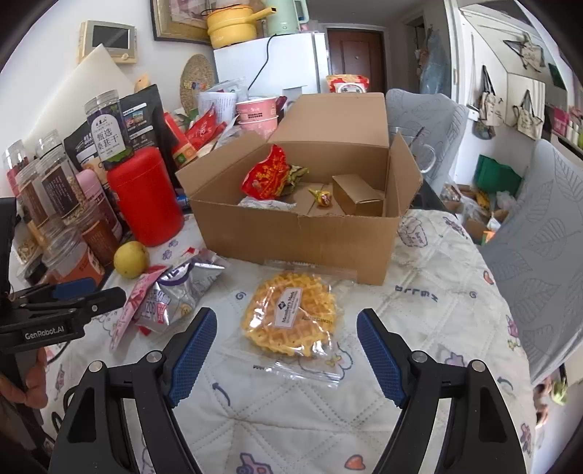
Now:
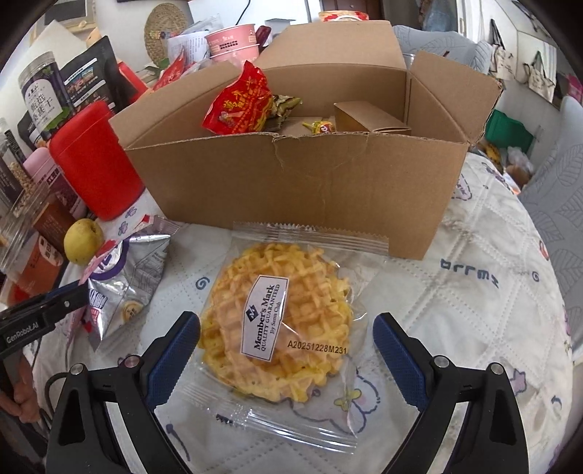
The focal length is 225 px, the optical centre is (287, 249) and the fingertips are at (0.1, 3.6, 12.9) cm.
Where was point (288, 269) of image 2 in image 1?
[300, 285]
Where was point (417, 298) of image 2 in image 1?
[377, 307]
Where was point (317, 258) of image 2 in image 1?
[317, 281]
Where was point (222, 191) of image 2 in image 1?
[262, 238]
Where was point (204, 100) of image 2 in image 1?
[239, 165]
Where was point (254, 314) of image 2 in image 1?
[283, 305]
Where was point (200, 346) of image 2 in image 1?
[244, 327]
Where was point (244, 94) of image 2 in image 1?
[270, 168]
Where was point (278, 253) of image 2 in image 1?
[295, 277]
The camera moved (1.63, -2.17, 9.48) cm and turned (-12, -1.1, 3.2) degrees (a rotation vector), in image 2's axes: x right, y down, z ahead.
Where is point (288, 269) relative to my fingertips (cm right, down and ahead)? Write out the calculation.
Match in image 1: (300, 285)
Lens distortion: small
With the camera's turn undone = (300, 285) rotated by (12, 1.1, -3.2) degrees = (305, 237)
Disparity in y = 237 - 269 = -32 px
Pixels from centre = 237 - 249 = -12 px
Depth = (focal length × move down - pixels from centre × move ahead) / disparity = (225 × (-2.17) - (-12) × 9.48) / (-32) = (-488.25 - (-113.76)) / (-32) = -374.49 / (-32) = 11.7 cm
Right of the camera = (x - centre x) × depth / focal length = (288 - 287) × 11.7 / 225 = 0.1 cm
Down from the camera = (y - centre y) × depth / focal length = (269 - 249) × 11.7 / 225 = 1.0 cm
From the fingertips = (right, down, depth) - fingertips = (0.1, 1.0, 11.7) - (0.1, 3.6, 12.9) = (0.0, -2.6, -1.2) cm
Between the fingers? no
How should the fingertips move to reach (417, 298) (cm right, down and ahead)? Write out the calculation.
Match in image 1: (377, 307)
Lens distortion: large, but it mostly cancels out here
With the camera's turn undone = (377, 307) rotated by (12, 1.1, -3.2) degrees = (381, 254)
Disparity in y = 254 - 298 = -44 px
Pixels from centre = 254 - 249 = 5 px
Depth = (focal length × move down - pixels from centre × move ahead) / disparity = (225 × (-2.17) - 5 × 9.48) / (-44) = (-488.25 - 47.4) / (-44) = -535.65 / (-44) = 12.2 cm
Right of the camera ≈ 8.2 cm
Down from the camera ≈ 3.1 cm
From the fingertips = (right, down, depth) - fingertips = (8.2, 3.1, 12.2) - (0.1, 3.6, 12.9) = (8.1, -0.5, -0.7) cm
Between the fingers? no
